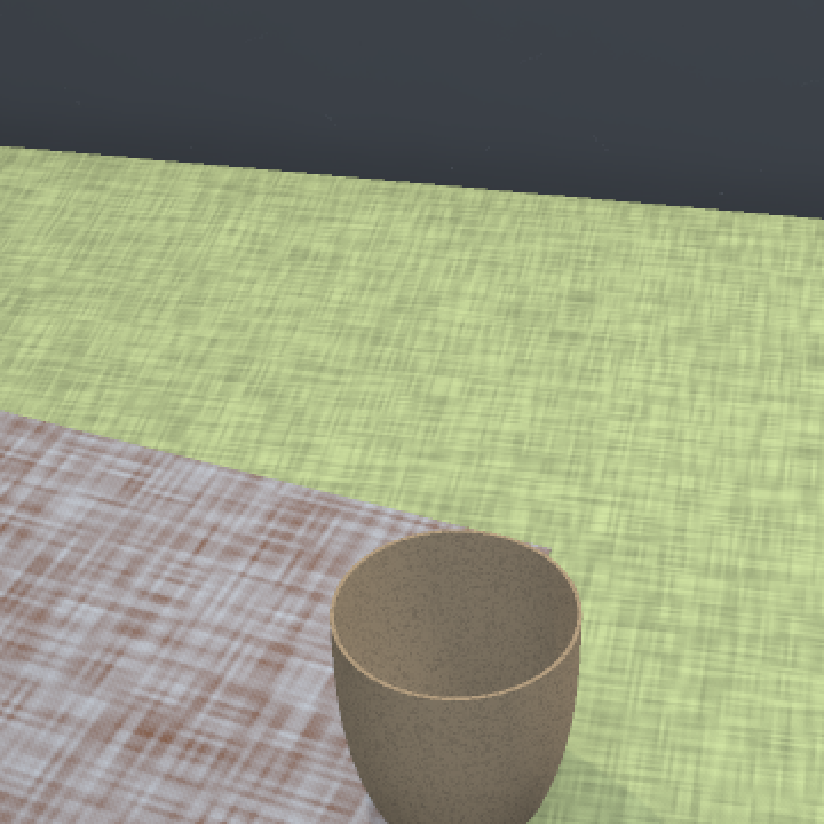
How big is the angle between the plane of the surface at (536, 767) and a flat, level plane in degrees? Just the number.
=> 83
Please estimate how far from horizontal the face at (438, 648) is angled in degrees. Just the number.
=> 81
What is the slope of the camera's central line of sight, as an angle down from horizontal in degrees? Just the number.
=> 37
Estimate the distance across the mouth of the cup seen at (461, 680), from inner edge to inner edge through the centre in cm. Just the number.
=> 8.4
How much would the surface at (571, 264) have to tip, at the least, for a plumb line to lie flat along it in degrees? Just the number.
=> 90
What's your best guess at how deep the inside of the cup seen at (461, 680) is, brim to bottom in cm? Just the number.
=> 7.9
